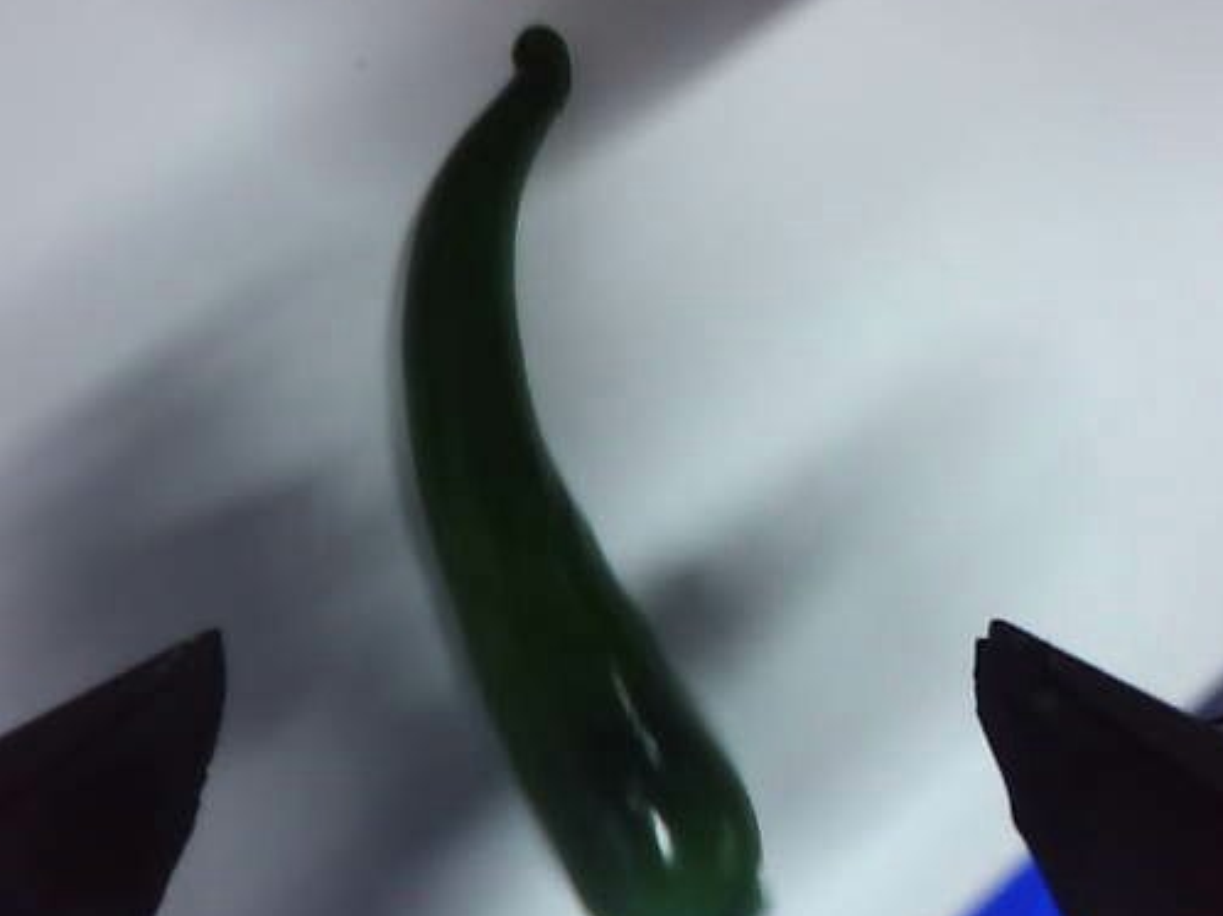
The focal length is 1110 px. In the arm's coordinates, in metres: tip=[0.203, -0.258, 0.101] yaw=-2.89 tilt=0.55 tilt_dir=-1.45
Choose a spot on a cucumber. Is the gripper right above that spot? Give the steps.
Cucumber: pixel (541, 561)
Going straight down, the gripper lands at: (586, 662)
Error right in the image ≈ -0.006 m
Error up in the image ≈ 0.016 m
Image right, in the arm's axes = (cos(yaw), sin(yaw)) = (cos(-2.89), sin(-2.89)) = (-0.969, -0.249)
Image up, in the arm's axes = (-sin(yaw), cos(yaw)) = (0.249, -0.969)
Move = error right × image right + error up × image up = -0.006 × (-0.969, -0.249) + 0.016 × (0.249, -0.969) = (0.010, -0.014) m
Target = tip + move = (0.203, -0.258) + (0.010, -0.014) = (0.213, -0.272) m
Length of the move = √(0.010² + (-0.014)²) = 0.017 m
Lined up (within 0.02 m)? 0.017 < 0.02, so yes
